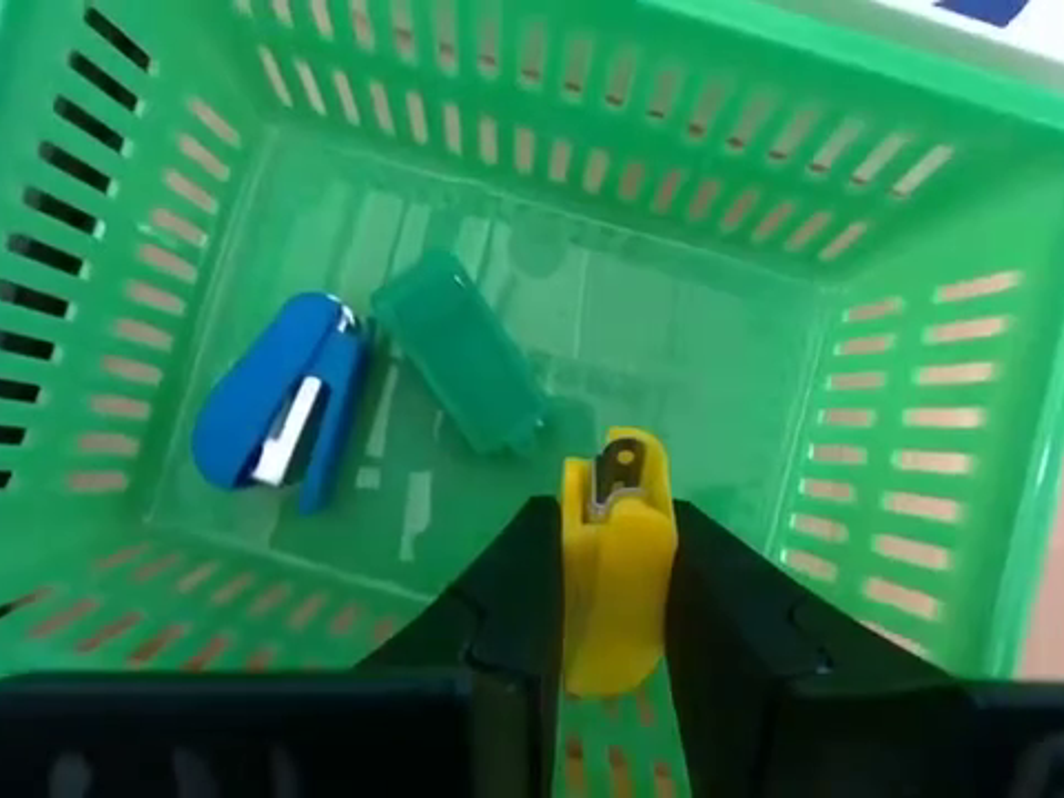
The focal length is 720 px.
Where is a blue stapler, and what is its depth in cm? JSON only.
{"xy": [280, 411], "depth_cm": 12.6}
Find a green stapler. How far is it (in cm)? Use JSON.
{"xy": [459, 360], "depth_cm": 13.1}
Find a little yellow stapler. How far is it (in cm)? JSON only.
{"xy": [612, 561], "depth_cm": 8.8}
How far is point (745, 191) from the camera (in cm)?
12.7
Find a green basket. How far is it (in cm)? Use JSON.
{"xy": [985, 377], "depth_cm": 10.2}
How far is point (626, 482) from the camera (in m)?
0.094
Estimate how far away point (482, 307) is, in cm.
13.2
